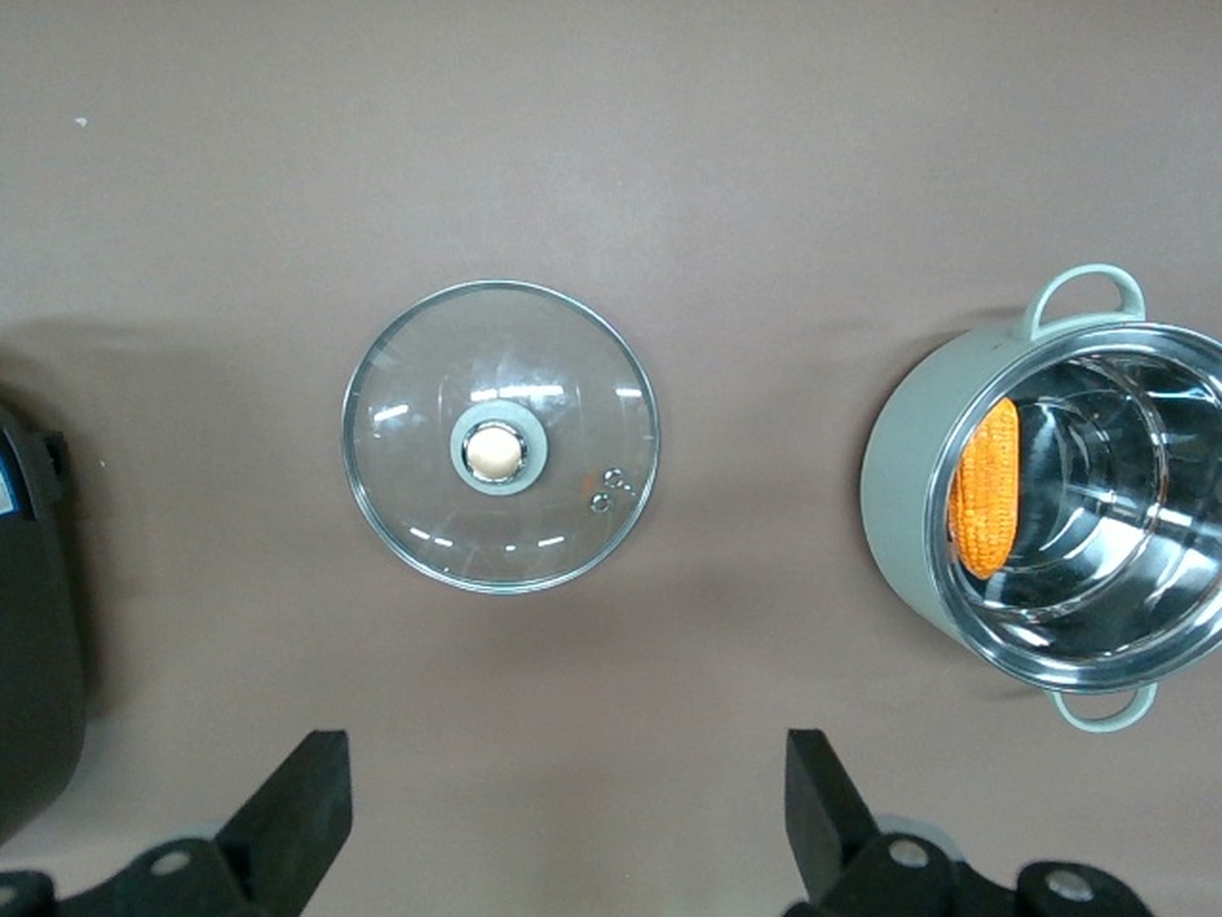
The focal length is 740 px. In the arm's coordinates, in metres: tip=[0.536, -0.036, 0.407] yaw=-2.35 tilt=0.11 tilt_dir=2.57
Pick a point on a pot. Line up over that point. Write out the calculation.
Pot: pixel (917, 501)
Going straight down, the gripper lands at: (591, 443)
Offset right in the picture ≈ 0.210 m
Offset up in the picture ≈ -0.025 m
Picture right, in the arm's axes = (cos(yaw), sin(yaw)) = (cos(-2.35), sin(-2.35)) = (-0.703, -0.711)
Picture up, in the arm's axes = (-sin(yaw), cos(yaw)) = (0.711, -0.703)
Move = offset right × picture right + offset up × picture up = 0.210 × (-0.703, -0.711) + (-0.025) × (0.711, -0.703) = (-0.165, -0.132) m
Target = tip + move = (0.536, -0.036) + (-0.165, -0.132) = (0.371, -0.168) m
Length of the move = √((-0.165)² + (-0.132)²) = 0.211 m
Lined up before the move (within 0.02 m)? 0.211 ≥ 0.02, so no
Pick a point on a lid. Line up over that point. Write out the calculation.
Lid: pixel (501, 436)
Going straight down, the gripper lands at: (591, 443)
Offset right in the picture ≈ -0.061 m
Offset up in the picture ≈ 0.015 m
Picture right, in the arm's axes = (cos(yaw), sin(yaw)) = (cos(-2.35), sin(-2.35)) = (-0.703, -0.711)
Picture up, in the arm's axes = (-sin(yaw), cos(yaw)) = (0.711, -0.703)
Move = offset right × picture right + offset up × picture up = -0.061 × (-0.703, -0.711) + 0.015 × (0.711, -0.703) = (0.054, 0.033) m
Target = tip + move = (0.536, -0.036) + (0.054, 0.033) = (0.590, -0.003) m
Length of the move = √(0.054² + 0.033²) = 0.063 m
Lined up before the move (within 0.02 m)? 0.063 ≥ 0.02, so no
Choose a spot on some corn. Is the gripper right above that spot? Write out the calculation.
Corn: pixel (986, 490)
Going straight down, the gripper lands at: (591, 443)
Offset right in the picture ≈ 0.269 m
Offset up in the picture ≈ -0.024 m
Picture right, in the arm's axes = (cos(yaw), sin(yaw)) = (cos(-2.35), sin(-2.35)) = (-0.703, -0.711)
Picture up, in the arm's axes = (-sin(yaw), cos(yaw)) = (0.711, -0.703)
Move = offset right × picture right + offset up × picture up = 0.269 × (-0.703, -0.711) + (-0.024) × (0.711, -0.703) = (-0.206, -0.174) m
Target = tip + move = (0.536, -0.036) + (-0.206, -0.174) = (0.330, -0.210) m
Length of the move = √((-0.206)² + (-0.174)²) = 0.270 m
Lined up (within 0.02 m)? 0.270 ≥ 0.02, so no
